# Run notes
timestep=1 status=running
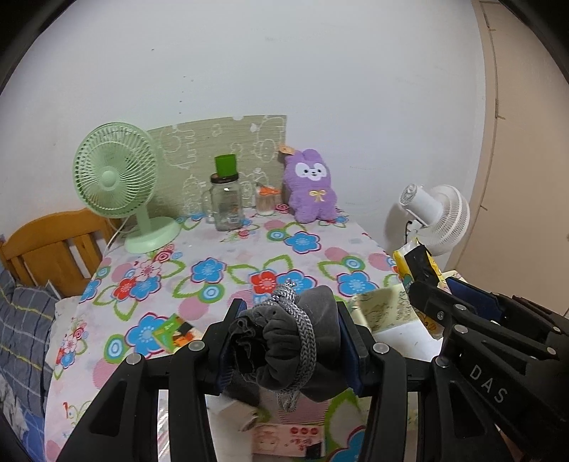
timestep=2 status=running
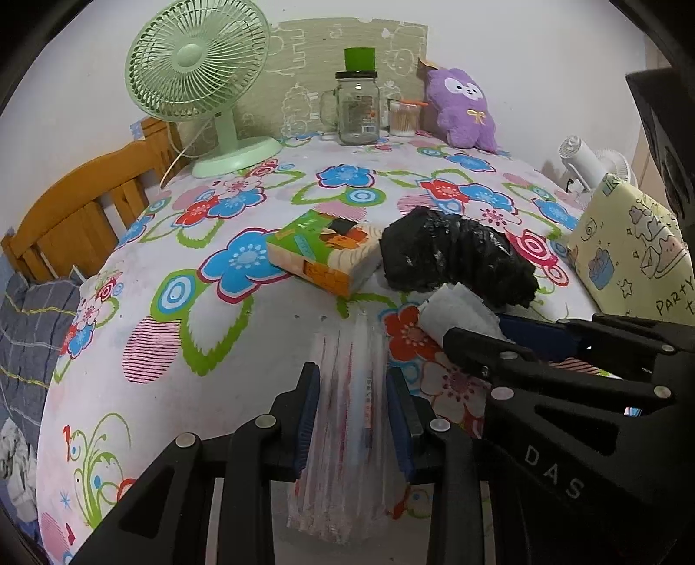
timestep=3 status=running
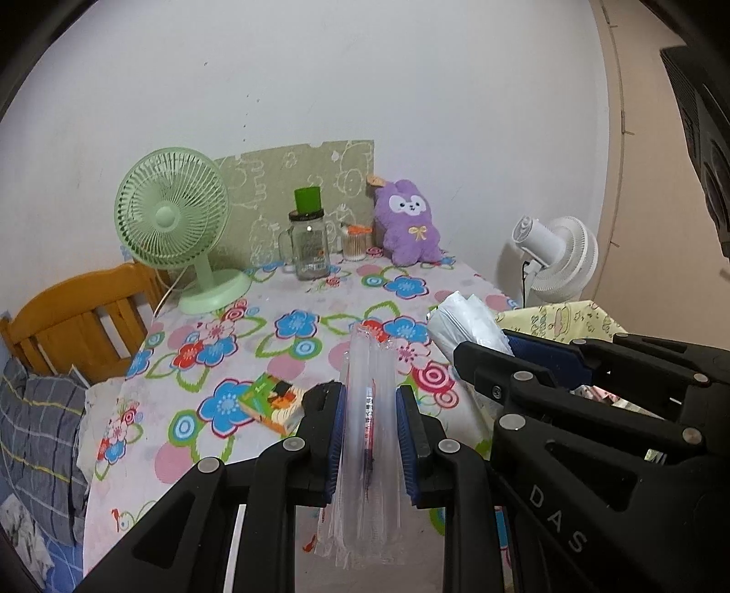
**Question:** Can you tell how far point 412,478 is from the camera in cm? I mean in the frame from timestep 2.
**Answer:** 6.5

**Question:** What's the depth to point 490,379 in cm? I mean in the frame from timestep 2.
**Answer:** 9.2

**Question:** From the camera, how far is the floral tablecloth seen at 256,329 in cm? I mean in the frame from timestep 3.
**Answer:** 44.1

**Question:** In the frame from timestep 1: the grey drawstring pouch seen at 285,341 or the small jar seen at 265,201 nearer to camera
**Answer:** grey drawstring pouch

